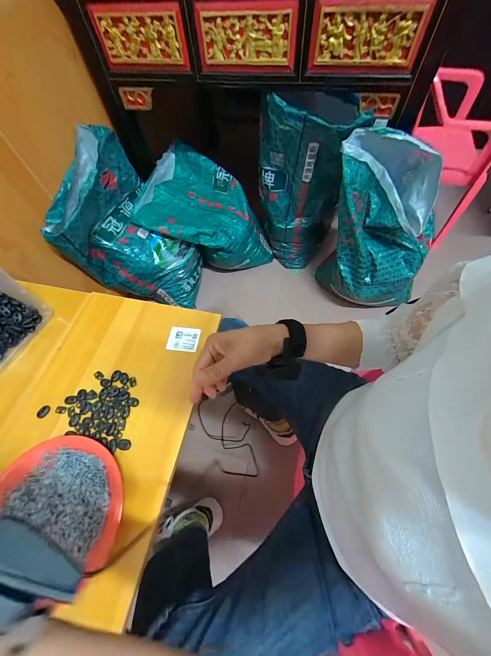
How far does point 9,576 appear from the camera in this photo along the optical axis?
0.150 m

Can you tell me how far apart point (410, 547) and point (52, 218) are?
38.76 inches

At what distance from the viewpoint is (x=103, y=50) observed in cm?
69.8

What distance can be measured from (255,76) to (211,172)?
0.376 metres

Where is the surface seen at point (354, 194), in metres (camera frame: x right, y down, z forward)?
(0.326, -0.397, 0.753)

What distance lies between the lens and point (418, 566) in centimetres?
16.7

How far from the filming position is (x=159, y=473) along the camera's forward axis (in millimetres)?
381

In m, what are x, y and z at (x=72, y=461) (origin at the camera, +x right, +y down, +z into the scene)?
(-0.260, 0.201, 0.379)

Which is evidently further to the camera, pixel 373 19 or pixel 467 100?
pixel 467 100

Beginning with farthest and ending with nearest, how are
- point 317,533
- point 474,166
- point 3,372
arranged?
point 474,166 > point 3,372 > point 317,533

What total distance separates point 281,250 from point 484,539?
3.604 feet

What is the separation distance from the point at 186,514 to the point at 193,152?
1248 millimetres

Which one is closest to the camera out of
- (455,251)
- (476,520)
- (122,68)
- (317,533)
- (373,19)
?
(476,520)

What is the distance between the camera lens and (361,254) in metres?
0.812

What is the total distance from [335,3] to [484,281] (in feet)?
2.315

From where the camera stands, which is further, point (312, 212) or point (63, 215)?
point (312, 212)

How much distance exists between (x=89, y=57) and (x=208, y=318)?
2.893ft

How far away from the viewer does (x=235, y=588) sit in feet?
1.258

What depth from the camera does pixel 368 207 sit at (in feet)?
2.724

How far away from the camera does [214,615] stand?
36.5cm

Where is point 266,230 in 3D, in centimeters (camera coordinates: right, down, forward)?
(9.5, -43.7, 112.8)

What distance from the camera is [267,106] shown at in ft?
2.301

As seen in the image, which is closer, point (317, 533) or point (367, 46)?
point (317, 533)
